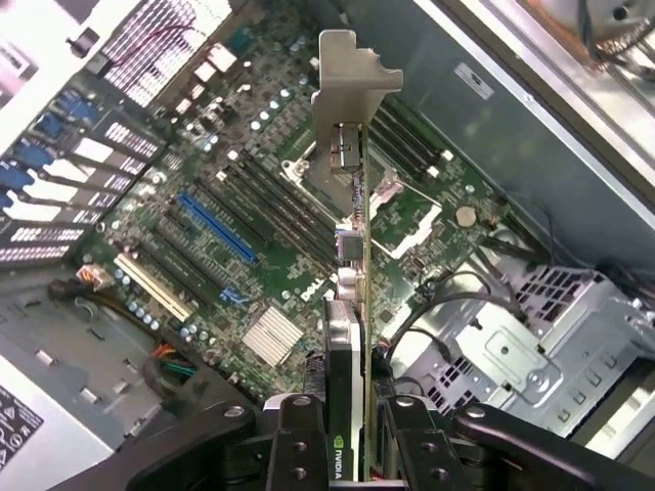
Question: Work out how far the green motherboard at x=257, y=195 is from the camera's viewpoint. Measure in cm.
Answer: ~38.0 centimetres

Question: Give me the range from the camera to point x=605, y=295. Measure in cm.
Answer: ~31.6 centimetres

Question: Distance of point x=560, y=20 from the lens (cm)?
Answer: ~40.0 centimetres

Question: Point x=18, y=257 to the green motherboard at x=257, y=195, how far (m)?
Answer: ~0.197 metres

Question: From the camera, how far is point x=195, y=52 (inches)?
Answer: ~13.4 inches

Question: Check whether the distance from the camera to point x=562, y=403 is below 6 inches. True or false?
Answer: False

